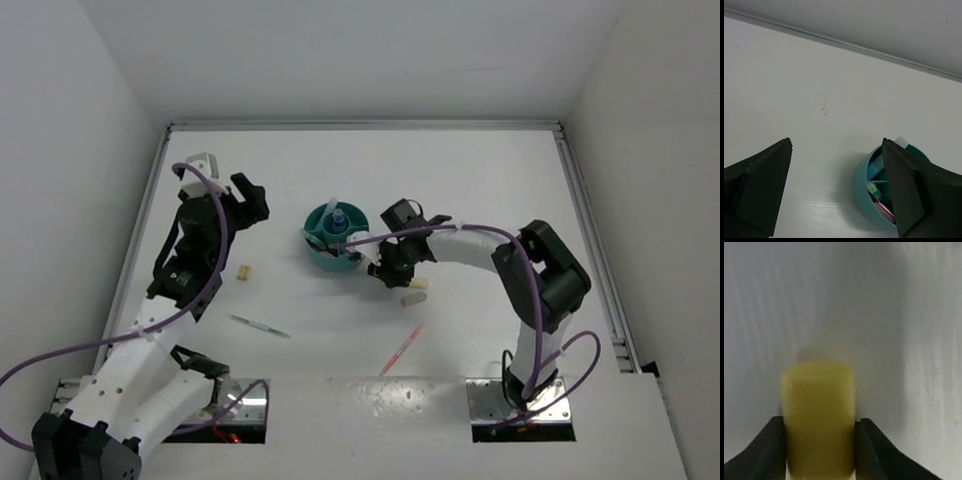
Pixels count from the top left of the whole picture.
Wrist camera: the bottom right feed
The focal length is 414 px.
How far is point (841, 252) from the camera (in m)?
0.128
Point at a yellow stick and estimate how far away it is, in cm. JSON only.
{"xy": [818, 420], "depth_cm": 13.0}
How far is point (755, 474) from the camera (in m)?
0.092
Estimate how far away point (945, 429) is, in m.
0.150
